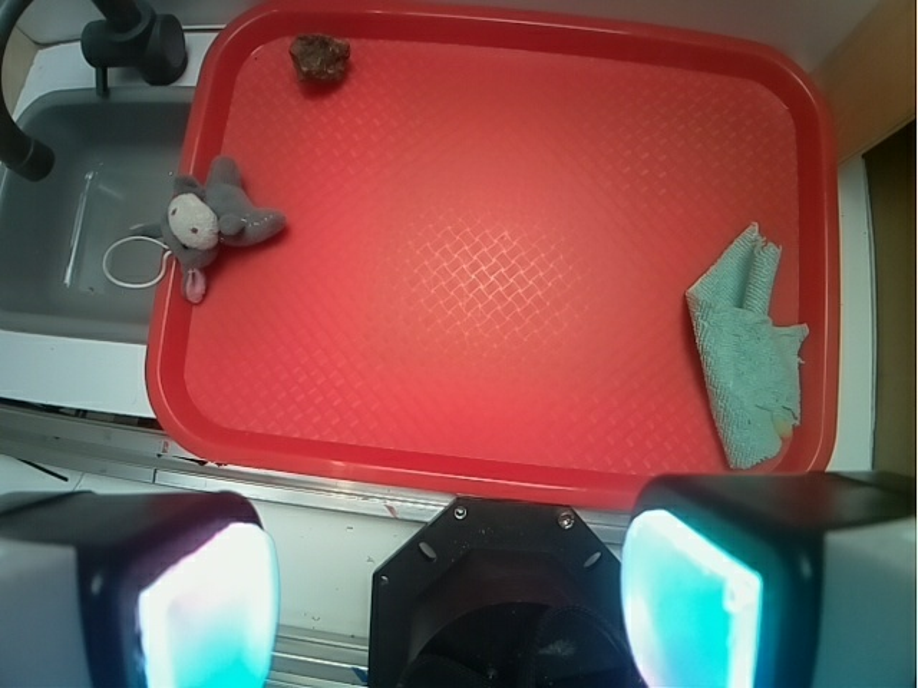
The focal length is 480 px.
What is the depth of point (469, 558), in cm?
26.8
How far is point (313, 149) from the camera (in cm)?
32.0
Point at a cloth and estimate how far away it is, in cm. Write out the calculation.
Pixel: (750, 357)
Endpoints: (731, 245), (777, 452)
Size in pixels = √((777 − 731)² + (452 − 245)²) = 212 px
Real size ≈ 12.6 cm
Distance = focal length × real size ÷ size in pixels = 480 × 12.6 ÷ 212 = 28.5 cm
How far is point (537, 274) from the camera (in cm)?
30.0
